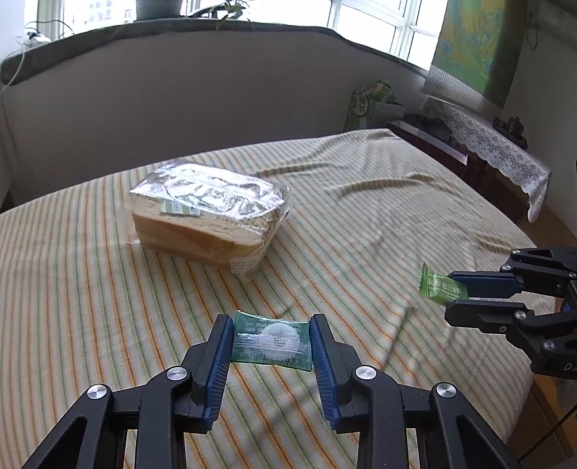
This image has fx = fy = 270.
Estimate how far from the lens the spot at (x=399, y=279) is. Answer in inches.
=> 8.1 inches
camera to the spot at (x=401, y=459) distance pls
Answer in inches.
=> 1.6 inches
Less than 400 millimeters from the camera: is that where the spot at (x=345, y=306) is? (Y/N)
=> Y
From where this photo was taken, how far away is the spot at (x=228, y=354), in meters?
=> 0.096 meters
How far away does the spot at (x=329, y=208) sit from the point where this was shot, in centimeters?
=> 26.1 centimeters
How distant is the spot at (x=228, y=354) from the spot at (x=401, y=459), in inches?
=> 2.9 inches
